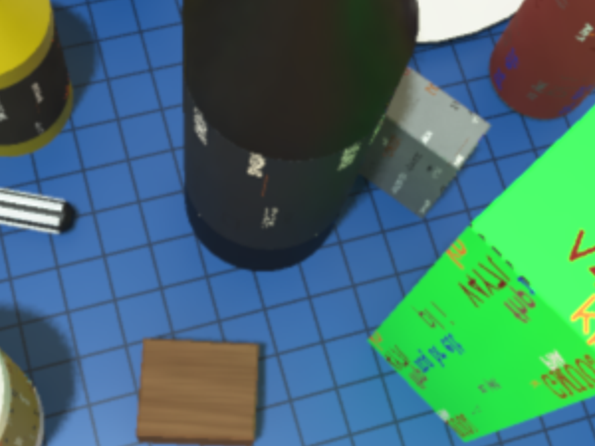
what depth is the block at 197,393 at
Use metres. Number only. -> 0.433
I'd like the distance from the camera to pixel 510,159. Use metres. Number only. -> 0.520
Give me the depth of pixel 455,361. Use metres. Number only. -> 0.405
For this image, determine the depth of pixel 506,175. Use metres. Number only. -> 0.517
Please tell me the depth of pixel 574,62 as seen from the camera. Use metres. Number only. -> 0.463
